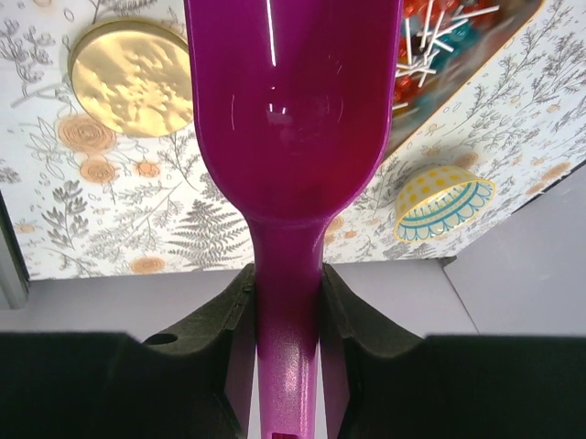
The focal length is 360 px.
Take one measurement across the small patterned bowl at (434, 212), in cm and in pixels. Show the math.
True size ≈ 9.6 cm
Edge pixels: (397, 220), (481, 178)
Apparent size = √((481 - 397)² + (220 - 178)²) = 94 px
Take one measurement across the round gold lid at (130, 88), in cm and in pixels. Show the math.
True size ≈ 8.0 cm
Edge pixels: (125, 19), (135, 136)
Apparent size = √((135 - 125)² + (136 - 19)²) = 117 px
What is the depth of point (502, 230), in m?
0.681
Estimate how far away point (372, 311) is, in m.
0.092
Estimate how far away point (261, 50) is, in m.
0.102
